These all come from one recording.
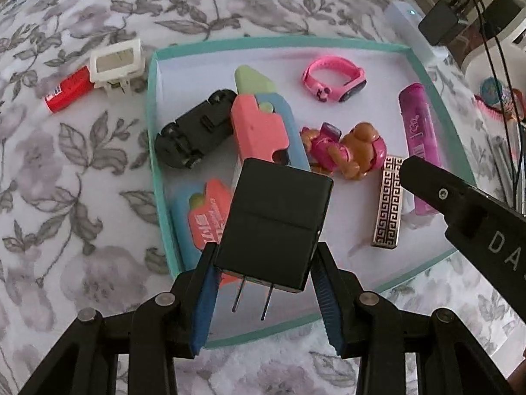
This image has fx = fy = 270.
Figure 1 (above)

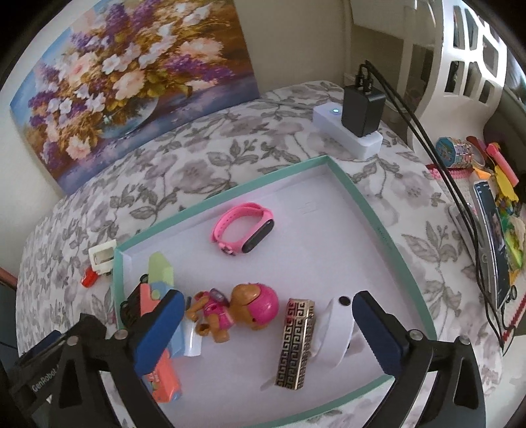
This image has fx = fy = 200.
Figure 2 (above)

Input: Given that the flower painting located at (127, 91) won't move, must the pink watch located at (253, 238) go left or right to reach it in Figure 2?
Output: left
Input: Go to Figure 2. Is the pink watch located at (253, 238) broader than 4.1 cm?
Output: Yes.
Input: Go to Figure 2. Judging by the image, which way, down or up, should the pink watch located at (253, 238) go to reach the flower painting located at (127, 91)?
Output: up
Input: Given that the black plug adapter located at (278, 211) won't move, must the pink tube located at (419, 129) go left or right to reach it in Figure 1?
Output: left
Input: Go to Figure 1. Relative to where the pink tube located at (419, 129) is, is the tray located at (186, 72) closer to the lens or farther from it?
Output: farther
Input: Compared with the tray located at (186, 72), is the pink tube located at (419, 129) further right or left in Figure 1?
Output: right
